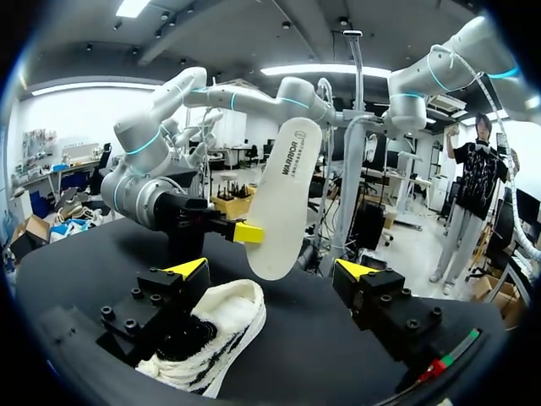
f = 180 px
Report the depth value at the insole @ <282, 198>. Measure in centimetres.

Approx. 24.9cm

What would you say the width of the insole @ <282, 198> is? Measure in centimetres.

Approx. 7.6cm

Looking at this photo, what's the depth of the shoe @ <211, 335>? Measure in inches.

Approx. 4.1in

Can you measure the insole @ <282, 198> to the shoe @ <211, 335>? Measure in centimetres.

Approx. 19.1cm

